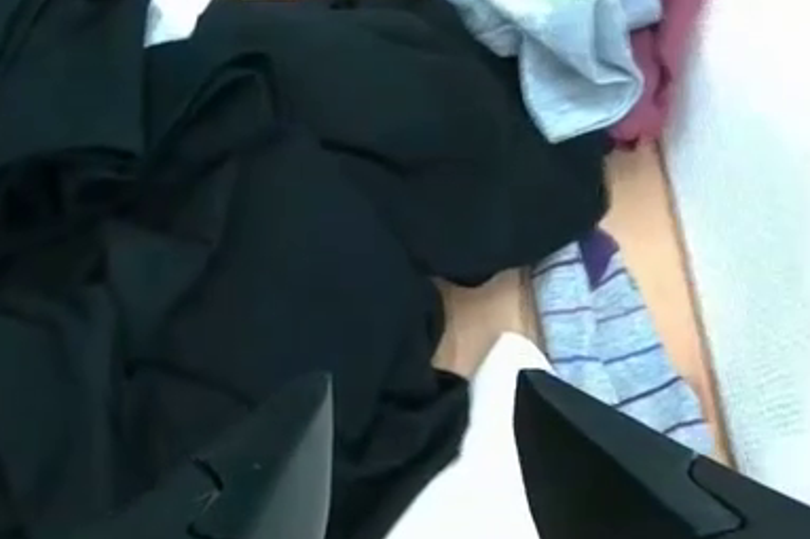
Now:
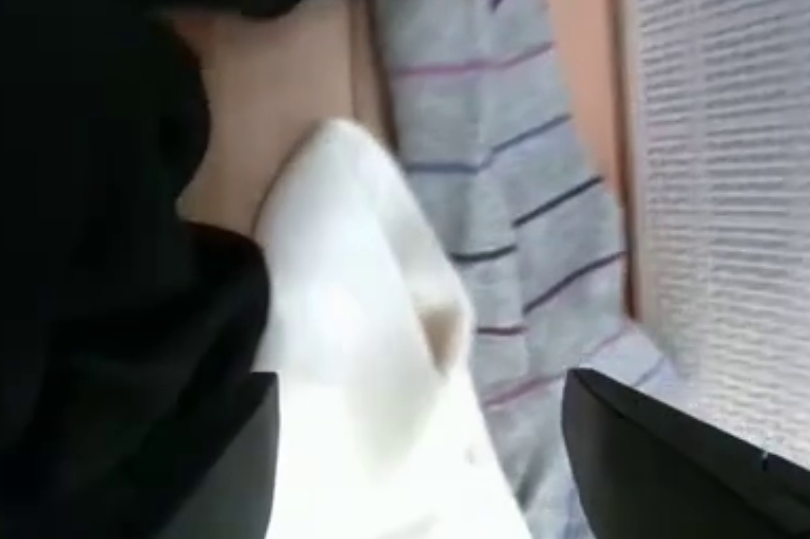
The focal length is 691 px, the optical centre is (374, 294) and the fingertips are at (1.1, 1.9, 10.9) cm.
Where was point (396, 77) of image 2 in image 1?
[543, 317]
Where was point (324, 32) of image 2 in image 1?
[507, 300]
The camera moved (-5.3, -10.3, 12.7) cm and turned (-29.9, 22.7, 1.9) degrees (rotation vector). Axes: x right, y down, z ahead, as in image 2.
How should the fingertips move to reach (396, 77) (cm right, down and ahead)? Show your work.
In image 1: (543, 317)
Lens distortion: small
Without the rotation = (543, 317) rotated by (29.9, -22.7, -1.9) degrees = (256, -77)
Disparity in y = -77 − 77 = -154 px
Pixels from centre = -77 − 294 = -371 px
Depth = (focal length × move down − pixels from centre × move ahead) / disparity = (691 × (-10.3) − (-371) × 12.7) / (-154) = (-7117.3 − (-4711.7)) / (-154) = -2405.6 / (-154) = 15.6 cm
Right of the camera = (x − centre x) × depth / focal length = (396 − 374) × 15.6 / 691 = 0.5 cm
Down from the camera = (y − centre y) × depth / focal length = (77 − 294) × 15.6 / 691 = -4.9 cm
From the fingertips = (right, down, depth) − fingertips = (0.5, -4.9, 15.6) − (1.1, 1.9, 10.9) = (-0.6, -6.8, 4.7) cm
If I closed now, would that point be between the fingertips? no
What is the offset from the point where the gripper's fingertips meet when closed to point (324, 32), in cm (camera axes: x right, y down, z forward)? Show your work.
In image 1: (507, 300)
Lens distortion: small
Without the rotation = (507, 300) rotated by (29.9, -22.7, -1.9) degrees = (215, -102)
Disparity in y = -102 − 32 = -134 px
Pixels from centre = -102 − 294 = -396 px
Depth = (focal length × move down − pixels from centre × move ahead) / disparity = (691 × (-10.3) − (-396) × 12.7) / (-134) = (-7117.3 − (-5029.2)) / (-134) = -2088.1 / (-134) = 15.6 cm
Right of the camera = (x − centre x) × depth / focal length = (324 − 374) × 15.6 / 691 = -1.1 cm
Down from the camera = (y − centre y) × depth / focal length = (32 − 294) × 15.6 / 691 = -5.9 cm
From the fingertips = (right, down, depth) − fingertips = (-1.1, -5.9, 15.6) − (1.1, 1.9, 10.9) = (-2.2, -7.8, 4.7) cm
If I closed now, would that point be between the fingertips? no
